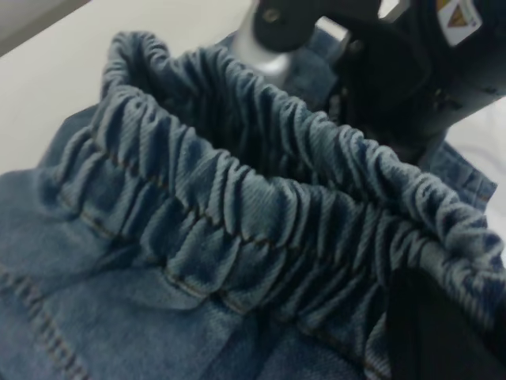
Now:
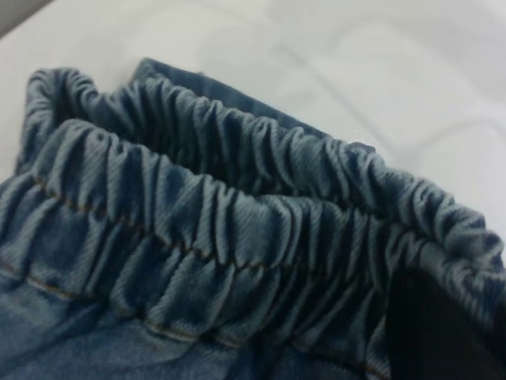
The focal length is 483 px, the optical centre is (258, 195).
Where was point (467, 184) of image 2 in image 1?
out of view
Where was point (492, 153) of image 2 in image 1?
out of view
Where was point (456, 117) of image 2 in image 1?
out of view
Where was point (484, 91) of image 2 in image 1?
out of view
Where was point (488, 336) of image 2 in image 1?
on the gripper
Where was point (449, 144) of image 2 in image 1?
out of view
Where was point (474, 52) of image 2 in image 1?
out of view
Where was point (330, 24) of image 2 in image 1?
out of view
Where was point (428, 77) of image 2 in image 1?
out of view
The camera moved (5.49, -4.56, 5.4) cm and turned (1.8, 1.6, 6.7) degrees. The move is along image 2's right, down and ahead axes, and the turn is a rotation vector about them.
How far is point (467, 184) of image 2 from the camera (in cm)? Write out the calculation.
In image 1: out of view, so can't triangulate
Depth ~ 32.4 cm
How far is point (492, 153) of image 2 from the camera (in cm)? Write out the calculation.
In image 1: out of view, so can't triangulate
Depth ~ 33.5 cm
